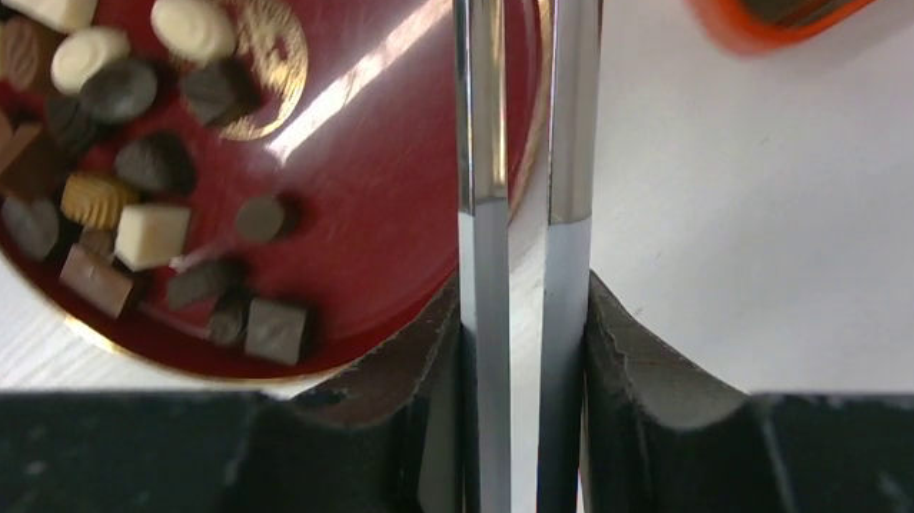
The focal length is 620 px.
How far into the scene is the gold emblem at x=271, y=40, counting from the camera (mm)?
282 mm.
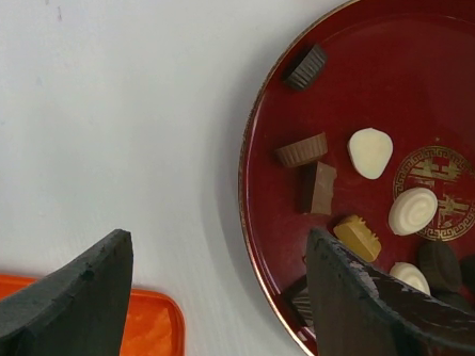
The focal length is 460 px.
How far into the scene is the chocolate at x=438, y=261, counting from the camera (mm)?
313 mm.
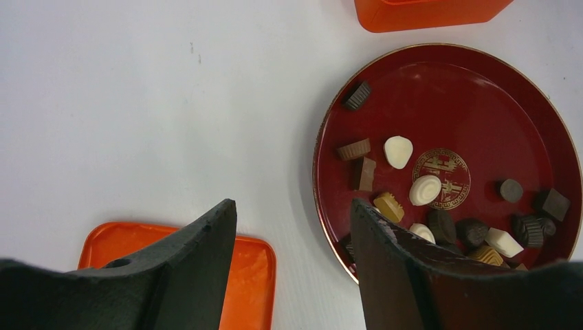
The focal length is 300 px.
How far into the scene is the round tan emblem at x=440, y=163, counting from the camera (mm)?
335 mm.
